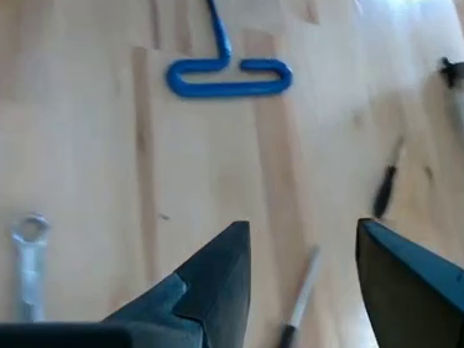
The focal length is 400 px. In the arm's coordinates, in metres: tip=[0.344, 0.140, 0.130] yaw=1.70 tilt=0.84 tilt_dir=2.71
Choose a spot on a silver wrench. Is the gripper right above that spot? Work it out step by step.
Silver wrench: pixel (29, 259)
Going straight down, the gripper lands at: (157, 268)
Gap right in the picture ≈ -0.065 m
Gap up in the picture ≈ 0.001 m
Picture right, in the arm's axes = (cos(yaw), sin(yaw)) = (cos(1.70), sin(1.70)) = (-0.129, 0.992)
Picture up, in the arm's axes = (-sin(yaw), cos(yaw)) = (-0.992, -0.129)
Move = gap right × picture right + gap up × picture up = -0.065 × (-0.129, 0.992) + 0.001 × (-0.992, -0.129) = (0.007, -0.065) m
New position = tip + move = (0.344, 0.140) + (0.007, -0.065) = (0.351, 0.075) m
Distance to move = √(0.007² + (-0.065)²) = 0.065 m
Lined up (within 0.02 m)? 0.065 ≥ 0.02, so no
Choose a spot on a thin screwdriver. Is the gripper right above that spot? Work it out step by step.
Thin screwdriver: pixel (290, 330)
Going straight down, the gripper lands at: (157, 268)
Gap right in the picture ≈ 0.090 m
Gap up in the picture ≈ -0.035 m
Picture right, in the arm's axes = (cos(yaw), sin(yaw)) = (cos(1.70), sin(1.70)) = (-0.129, 0.992)
Picture up, in the arm's axes = (-sin(yaw), cos(yaw)) = (-0.992, -0.129)
Move = gap right × picture right + gap up × picture up = 0.090 × (-0.129, 0.992) + (-0.035) × (-0.992, -0.129) = (0.023, 0.094) m
New position = tip + move = (0.344, 0.140) + (0.023, 0.094) = (0.367, 0.234) m
Distance to move = √(0.023² + 0.094²) = 0.097 m
Lined up (within 0.02 m)? 0.097 ≥ 0.02, so no
